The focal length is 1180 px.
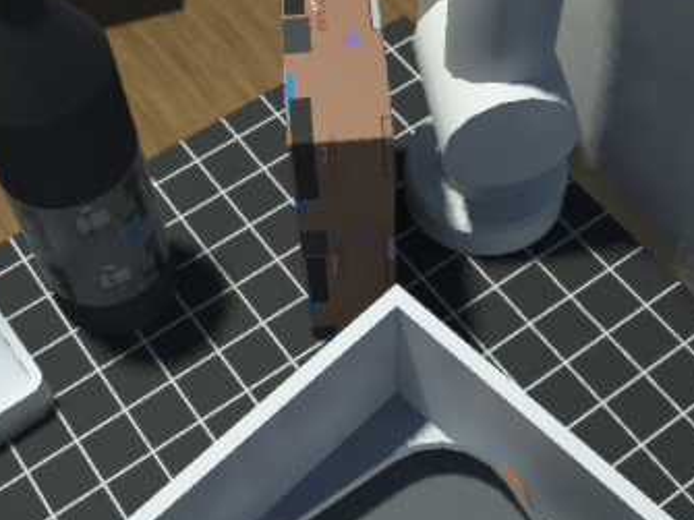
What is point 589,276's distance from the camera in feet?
2.717

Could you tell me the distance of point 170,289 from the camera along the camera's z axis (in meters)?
0.824

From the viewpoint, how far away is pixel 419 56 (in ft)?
2.547

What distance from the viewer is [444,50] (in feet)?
2.448

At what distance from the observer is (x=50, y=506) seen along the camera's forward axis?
2.476 ft

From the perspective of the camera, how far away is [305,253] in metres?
0.718

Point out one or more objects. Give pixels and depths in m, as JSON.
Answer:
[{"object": "box", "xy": [338, 123], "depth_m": 0.631}]

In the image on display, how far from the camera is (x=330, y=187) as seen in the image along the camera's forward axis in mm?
661

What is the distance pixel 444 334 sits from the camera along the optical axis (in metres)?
0.673
